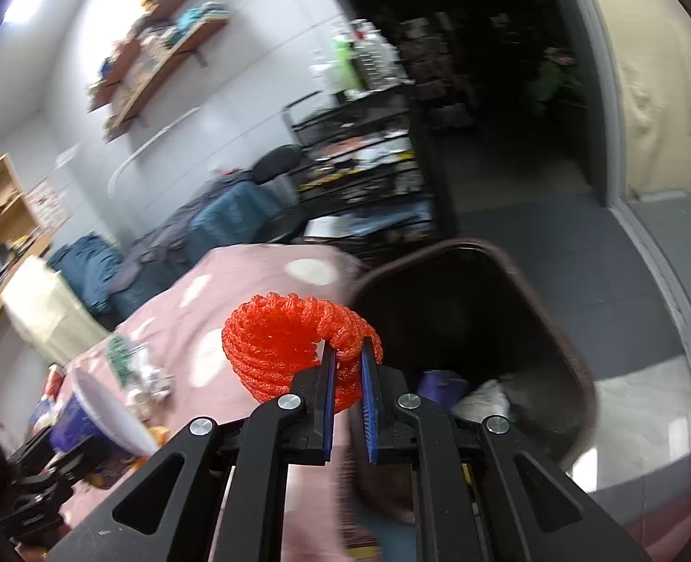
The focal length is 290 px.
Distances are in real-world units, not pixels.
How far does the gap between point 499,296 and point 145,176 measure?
2.300 m

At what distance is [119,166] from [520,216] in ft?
9.327

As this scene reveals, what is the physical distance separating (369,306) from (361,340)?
25.6cm

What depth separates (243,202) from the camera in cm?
123.1

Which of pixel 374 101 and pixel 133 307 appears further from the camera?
pixel 133 307

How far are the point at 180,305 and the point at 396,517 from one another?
0.413m

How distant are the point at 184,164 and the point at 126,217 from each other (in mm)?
1191

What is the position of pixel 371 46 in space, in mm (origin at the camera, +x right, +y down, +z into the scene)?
(67, -614, 564)

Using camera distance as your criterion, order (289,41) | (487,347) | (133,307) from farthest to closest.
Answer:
(133,307), (289,41), (487,347)

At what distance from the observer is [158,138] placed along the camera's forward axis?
1.400m

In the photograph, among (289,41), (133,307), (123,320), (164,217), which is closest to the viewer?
(289,41)

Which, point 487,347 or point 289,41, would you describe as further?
point 289,41

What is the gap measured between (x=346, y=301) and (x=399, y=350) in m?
0.146

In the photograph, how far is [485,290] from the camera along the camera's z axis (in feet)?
1.142

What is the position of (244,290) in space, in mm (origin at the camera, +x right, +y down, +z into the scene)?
(-127, 12, 343)

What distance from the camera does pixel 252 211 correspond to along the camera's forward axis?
127.7cm

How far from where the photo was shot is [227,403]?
219 mm

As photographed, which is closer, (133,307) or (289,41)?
(289,41)

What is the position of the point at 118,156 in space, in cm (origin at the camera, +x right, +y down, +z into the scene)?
(-180.8, -97.5, 157.7)

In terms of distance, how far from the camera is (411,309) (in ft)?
1.301

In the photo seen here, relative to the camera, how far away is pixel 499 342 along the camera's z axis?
38.8 centimetres

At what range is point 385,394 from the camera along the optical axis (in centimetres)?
8.2

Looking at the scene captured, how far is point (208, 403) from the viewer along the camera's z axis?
0.230 metres
